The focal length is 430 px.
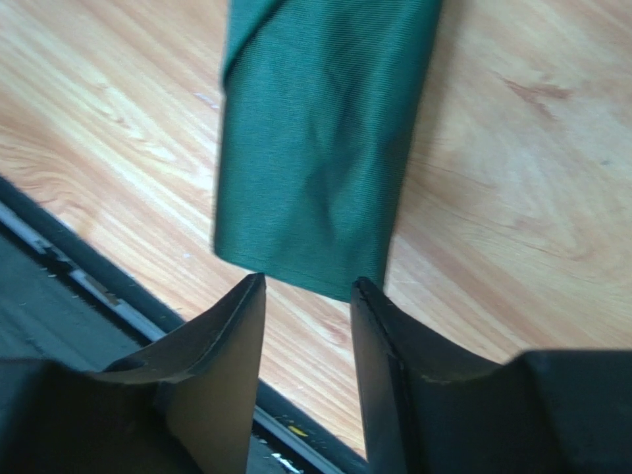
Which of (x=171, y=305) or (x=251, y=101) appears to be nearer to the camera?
(x=251, y=101)

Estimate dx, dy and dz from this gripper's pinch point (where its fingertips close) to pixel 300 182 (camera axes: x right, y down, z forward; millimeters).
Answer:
(-4, -41, 41)

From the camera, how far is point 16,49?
0.724ft

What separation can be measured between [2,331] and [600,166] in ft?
1.212

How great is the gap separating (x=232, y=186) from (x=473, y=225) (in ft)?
0.371

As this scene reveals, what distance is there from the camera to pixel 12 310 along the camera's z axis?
0.285 m

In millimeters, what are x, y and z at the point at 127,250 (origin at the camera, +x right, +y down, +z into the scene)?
(-111, 8, 246)

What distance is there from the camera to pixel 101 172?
0.232 metres

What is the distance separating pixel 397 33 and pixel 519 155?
70mm

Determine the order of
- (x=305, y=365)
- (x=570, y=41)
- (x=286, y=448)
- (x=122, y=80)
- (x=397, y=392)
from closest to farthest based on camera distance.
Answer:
(x=397, y=392), (x=570, y=41), (x=122, y=80), (x=305, y=365), (x=286, y=448)

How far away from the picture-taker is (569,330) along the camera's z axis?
0.630 feet

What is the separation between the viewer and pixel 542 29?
0.515 ft

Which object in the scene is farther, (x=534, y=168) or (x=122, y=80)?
(x=122, y=80)

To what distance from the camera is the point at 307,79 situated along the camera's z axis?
0.178 meters

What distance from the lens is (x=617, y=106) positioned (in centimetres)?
15.9

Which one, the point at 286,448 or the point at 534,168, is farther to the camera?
the point at 286,448

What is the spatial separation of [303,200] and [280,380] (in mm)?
116

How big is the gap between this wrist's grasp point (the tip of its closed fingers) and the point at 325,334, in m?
0.087

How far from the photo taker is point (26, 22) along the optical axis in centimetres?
21.4

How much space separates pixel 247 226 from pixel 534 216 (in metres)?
0.129

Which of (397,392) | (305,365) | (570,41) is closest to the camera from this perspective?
(397,392)

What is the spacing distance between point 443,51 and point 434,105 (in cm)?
2.0

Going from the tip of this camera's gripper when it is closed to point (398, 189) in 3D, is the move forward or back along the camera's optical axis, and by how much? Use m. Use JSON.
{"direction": "forward", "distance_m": 0.037}

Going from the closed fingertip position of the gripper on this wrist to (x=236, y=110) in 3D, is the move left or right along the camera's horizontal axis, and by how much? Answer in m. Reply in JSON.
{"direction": "left", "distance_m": 0.033}

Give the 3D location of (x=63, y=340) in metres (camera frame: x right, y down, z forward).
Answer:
(-0.171, 0.069, 0.281)

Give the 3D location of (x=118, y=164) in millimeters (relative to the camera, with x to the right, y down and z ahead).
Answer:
(-107, -39, 227)

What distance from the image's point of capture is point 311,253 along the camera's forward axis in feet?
0.650
